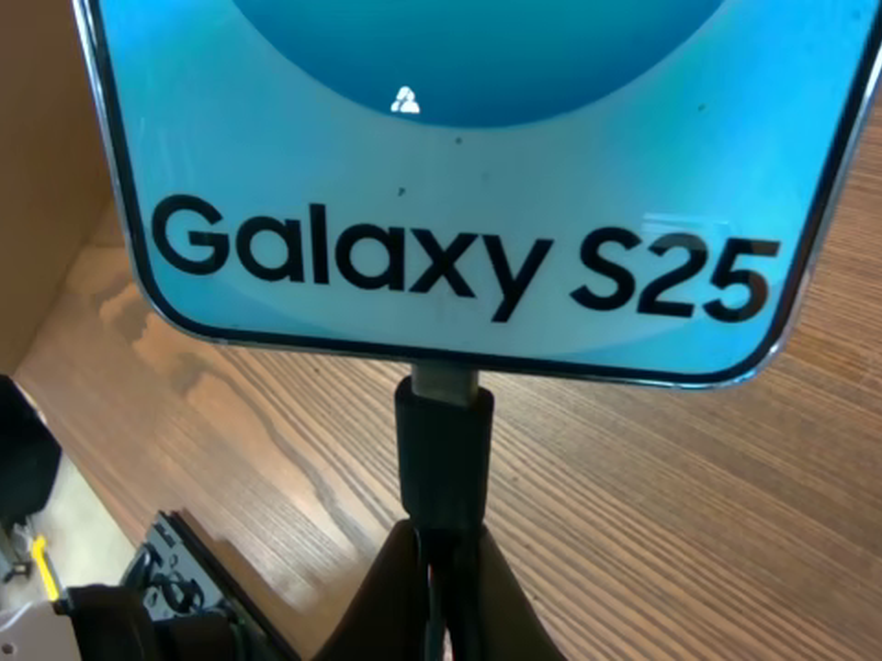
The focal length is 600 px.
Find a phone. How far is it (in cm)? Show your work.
Location: (487, 184)
Opposite edges: (116, 193), (836, 193)
Size in the image = 836 - 116 = 720 px
Actual size ~ 7.7 cm
Depth = focal length * actual size / size in the image = 600 * 7.7 / 720 = 6.4 cm
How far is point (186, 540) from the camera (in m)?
0.509
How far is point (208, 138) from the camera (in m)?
0.064
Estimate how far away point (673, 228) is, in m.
0.063
